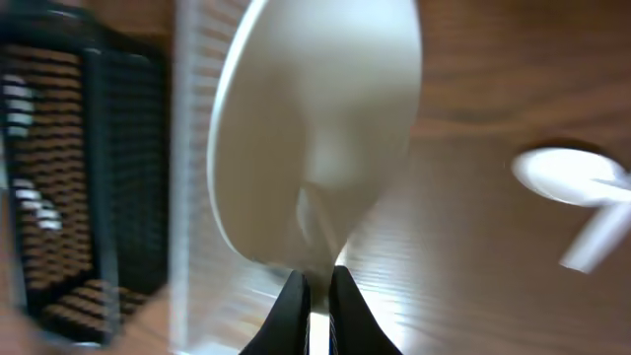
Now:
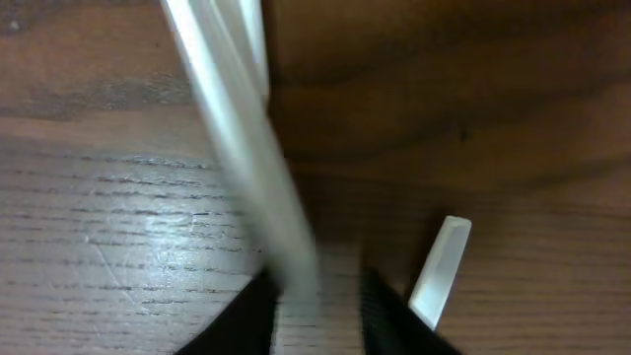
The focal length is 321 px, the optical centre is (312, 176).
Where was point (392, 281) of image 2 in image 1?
on the gripper
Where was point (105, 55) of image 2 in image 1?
[566, 110]
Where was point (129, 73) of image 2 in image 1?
[575, 115]
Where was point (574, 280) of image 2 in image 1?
out of view
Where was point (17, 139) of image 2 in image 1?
[524, 144]
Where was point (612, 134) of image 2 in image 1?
out of view
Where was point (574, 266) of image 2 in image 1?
out of view
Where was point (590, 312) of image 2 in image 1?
out of view
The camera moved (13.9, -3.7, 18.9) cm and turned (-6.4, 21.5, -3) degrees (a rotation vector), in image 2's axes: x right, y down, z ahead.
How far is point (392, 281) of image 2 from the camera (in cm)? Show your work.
Same point in image 1: it moves with the camera, so can't triangulate
Estimated depth: about 9.9 cm
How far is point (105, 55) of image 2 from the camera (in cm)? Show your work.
Same point in image 1: (566, 110)
Lens distortion: small
With the camera's turn undone = (566, 110) rotated by (6.4, -21.5, 3) degrees = (416, 96)
Parallax in x = 416 - 105 = 311 px
Pixels from centre = 416 - 312 = 104 px
Depth = (focal length * move right - pixels from centre * move ahead) / parallax = (321 * 13.9 - 104 * 18.9) / 311 = (4461.9 - 1965.6) / 311 = 2496.3 / 311 = 8.0 cm
